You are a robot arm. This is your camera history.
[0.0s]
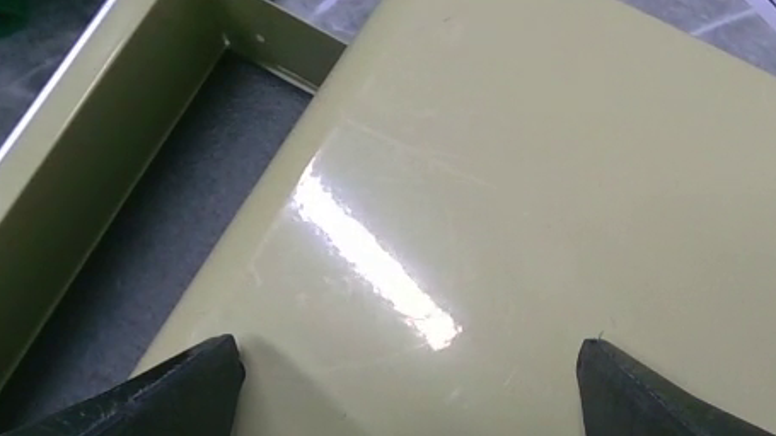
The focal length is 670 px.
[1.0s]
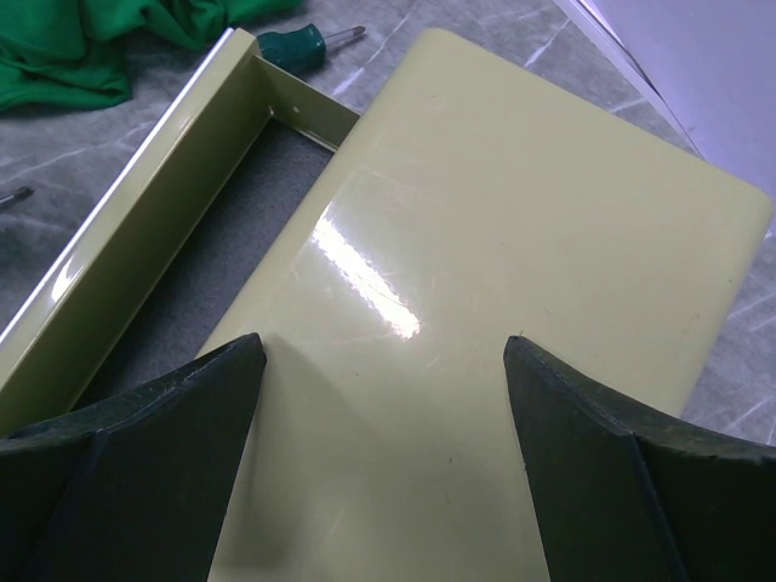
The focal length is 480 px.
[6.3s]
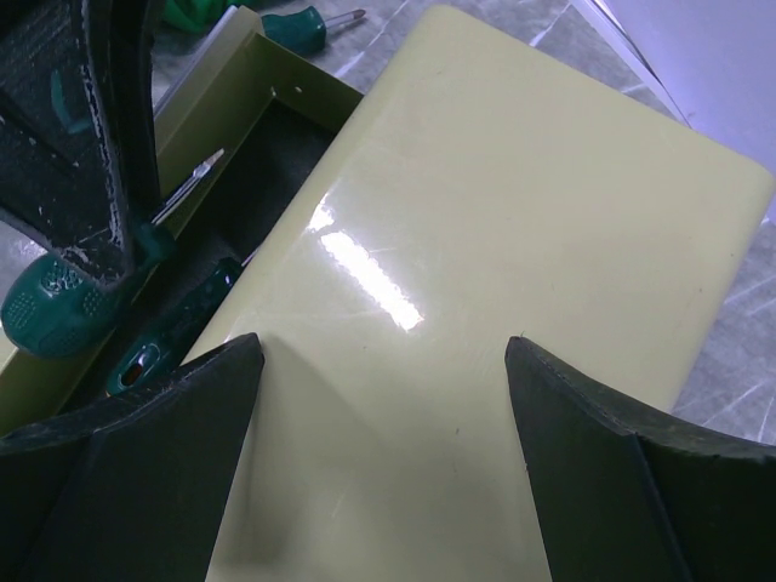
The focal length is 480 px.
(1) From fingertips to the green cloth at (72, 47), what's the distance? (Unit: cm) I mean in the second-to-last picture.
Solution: 31.6 cm.
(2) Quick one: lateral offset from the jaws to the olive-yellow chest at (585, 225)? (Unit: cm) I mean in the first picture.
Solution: 4.2 cm to the right.
